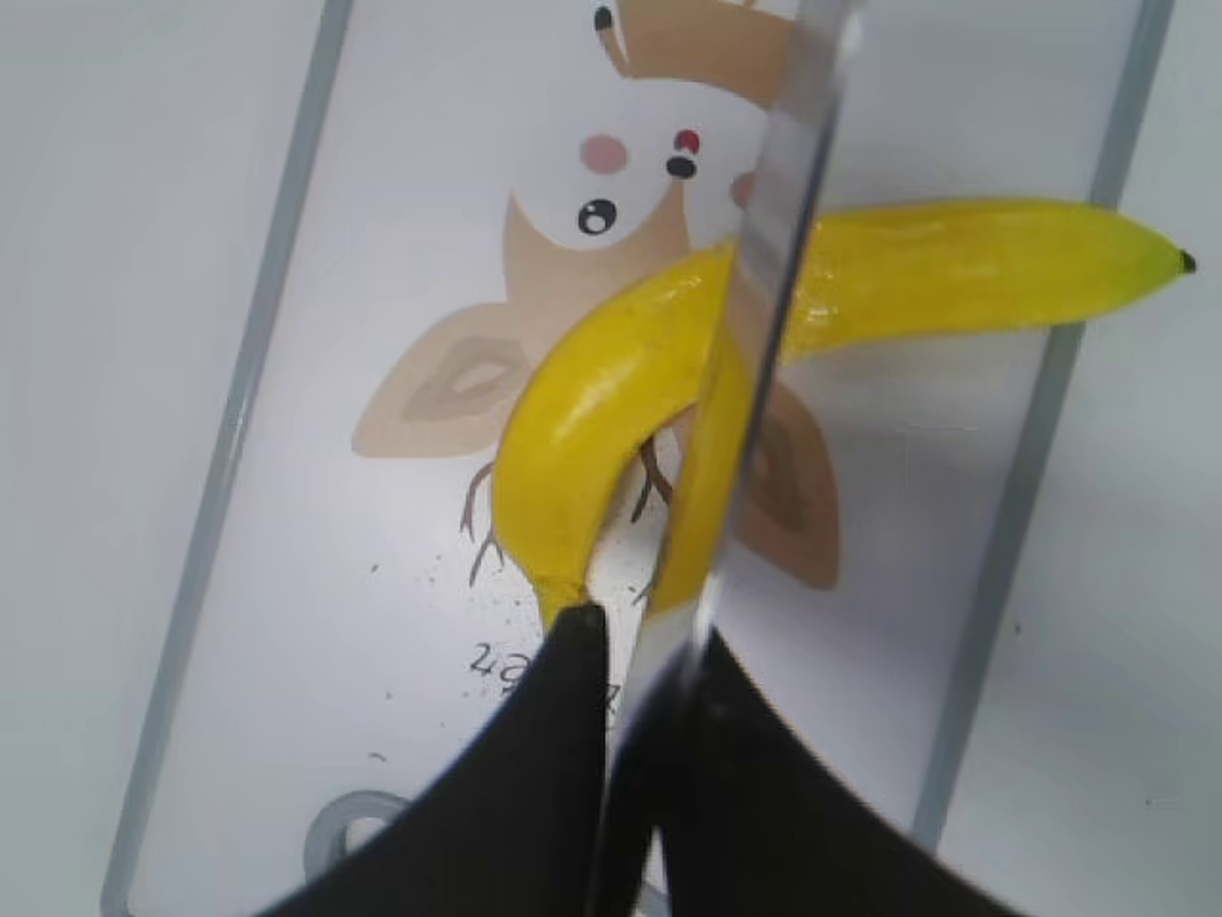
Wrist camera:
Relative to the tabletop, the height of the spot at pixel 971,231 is 3.5 centimetres.
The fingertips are 14.7 centimetres off the tabletop.
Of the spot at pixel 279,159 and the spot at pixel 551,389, the spot at pixel 279,159 is lower.
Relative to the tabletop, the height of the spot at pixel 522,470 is 3.4 centimetres.
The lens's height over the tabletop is 26.6 centimetres.
